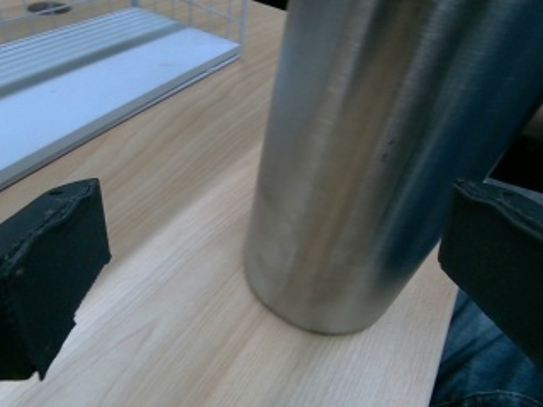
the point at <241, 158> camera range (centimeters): 28.1
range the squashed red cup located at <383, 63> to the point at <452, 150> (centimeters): not in this picture
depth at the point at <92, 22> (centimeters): 38.9
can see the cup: Y
